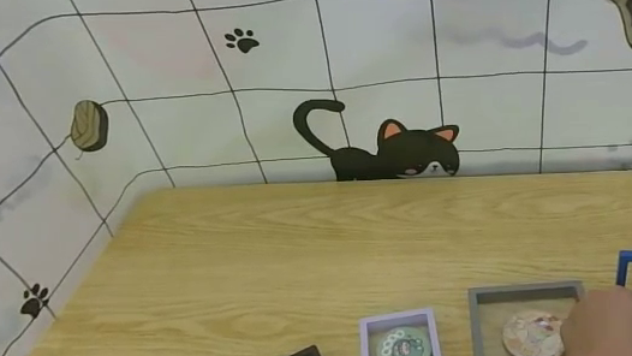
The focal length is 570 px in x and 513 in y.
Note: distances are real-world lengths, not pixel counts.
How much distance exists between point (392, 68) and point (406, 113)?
72mm

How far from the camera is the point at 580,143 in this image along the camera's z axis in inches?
25.48

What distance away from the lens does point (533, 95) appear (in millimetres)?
615

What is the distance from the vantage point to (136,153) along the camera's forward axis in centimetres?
74.3

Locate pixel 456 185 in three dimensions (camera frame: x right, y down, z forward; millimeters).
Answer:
(174, 12, 697)

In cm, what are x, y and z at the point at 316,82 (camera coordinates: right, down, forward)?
(0.2, -11.8, 64.1)

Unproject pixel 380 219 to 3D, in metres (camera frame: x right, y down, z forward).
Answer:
(0.076, 0.054, 0.669)

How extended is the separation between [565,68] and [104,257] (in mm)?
572

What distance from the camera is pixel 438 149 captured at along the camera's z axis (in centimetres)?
70.0

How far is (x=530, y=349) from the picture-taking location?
0.480m

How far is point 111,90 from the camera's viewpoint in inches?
27.01

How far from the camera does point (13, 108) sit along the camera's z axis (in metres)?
0.586

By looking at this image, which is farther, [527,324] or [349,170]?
[349,170]

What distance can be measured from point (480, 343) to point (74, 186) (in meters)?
0.454

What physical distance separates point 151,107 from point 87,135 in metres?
0.073

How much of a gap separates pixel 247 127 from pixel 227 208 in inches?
4.55

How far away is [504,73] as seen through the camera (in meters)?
0.603

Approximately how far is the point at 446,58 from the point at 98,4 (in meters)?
0.349

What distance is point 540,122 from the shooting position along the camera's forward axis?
2.097 ft
